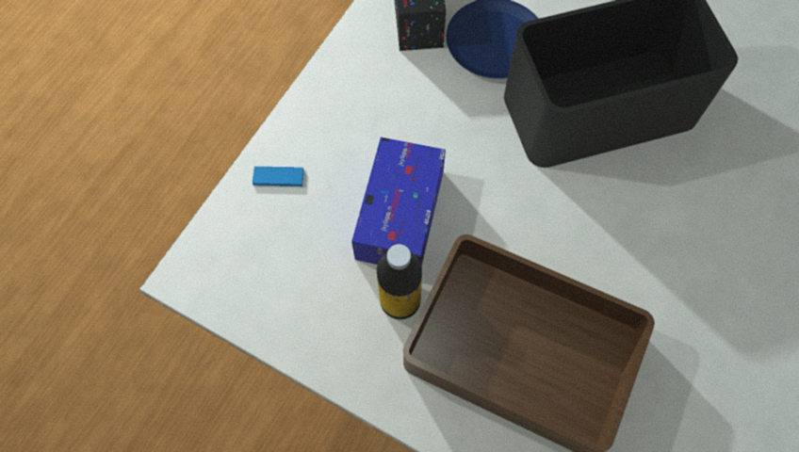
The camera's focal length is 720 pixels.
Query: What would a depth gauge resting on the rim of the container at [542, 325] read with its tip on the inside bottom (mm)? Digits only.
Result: 61
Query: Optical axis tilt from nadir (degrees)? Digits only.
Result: 24
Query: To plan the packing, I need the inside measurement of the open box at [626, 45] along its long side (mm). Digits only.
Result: 287
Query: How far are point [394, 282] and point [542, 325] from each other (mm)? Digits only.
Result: 257
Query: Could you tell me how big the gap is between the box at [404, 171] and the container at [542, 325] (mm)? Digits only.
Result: 34
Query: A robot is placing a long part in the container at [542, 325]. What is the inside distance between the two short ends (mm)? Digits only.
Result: 286
